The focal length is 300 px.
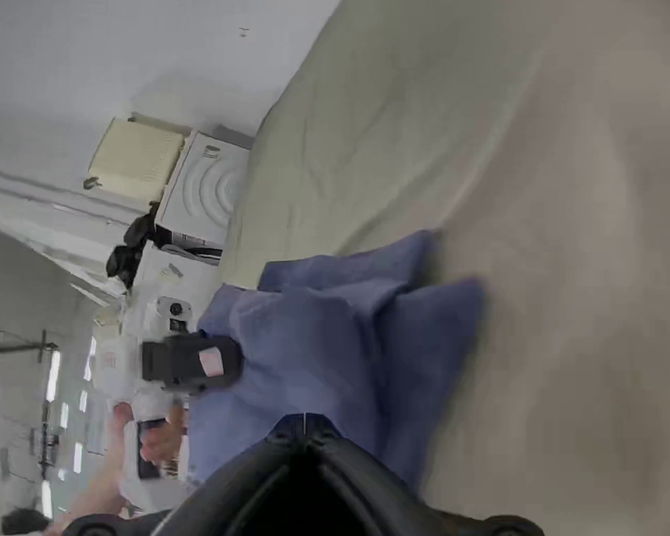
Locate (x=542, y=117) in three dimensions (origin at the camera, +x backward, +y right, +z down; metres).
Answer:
(-0.100, 0.090, -0.065)

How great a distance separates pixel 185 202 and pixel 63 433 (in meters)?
4.902

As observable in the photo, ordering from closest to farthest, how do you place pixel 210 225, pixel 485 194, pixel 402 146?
pixel 485 194
pixel 402 146
pixel 210 225

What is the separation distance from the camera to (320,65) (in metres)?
0.574

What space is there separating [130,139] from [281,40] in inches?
37.74

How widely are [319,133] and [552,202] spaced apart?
332mm

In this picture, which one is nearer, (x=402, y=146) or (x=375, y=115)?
(x=402, y=146)

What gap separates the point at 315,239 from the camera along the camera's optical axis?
11.13 inches

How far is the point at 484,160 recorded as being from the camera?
126 mm

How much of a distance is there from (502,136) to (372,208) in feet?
0.339

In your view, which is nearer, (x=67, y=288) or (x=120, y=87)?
(x=120, y=87)

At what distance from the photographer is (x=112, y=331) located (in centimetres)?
108.6

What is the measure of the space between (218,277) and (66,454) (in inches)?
201.86

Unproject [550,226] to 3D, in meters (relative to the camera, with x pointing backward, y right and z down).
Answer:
(-0.093, 0.080, -0.016)

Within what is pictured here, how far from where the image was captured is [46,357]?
3050 mm

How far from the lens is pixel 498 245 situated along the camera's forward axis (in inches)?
4.48

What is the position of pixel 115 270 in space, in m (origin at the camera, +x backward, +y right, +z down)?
(-1.080, -0.961, -0.003)

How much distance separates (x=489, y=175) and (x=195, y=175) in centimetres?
141.8

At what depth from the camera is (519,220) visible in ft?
0.345

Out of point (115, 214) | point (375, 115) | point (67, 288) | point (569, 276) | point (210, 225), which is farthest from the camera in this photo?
point (67, 288)

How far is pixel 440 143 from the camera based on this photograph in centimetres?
15.8

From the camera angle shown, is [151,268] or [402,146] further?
[151,268]

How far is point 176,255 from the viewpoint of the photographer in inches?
45.66
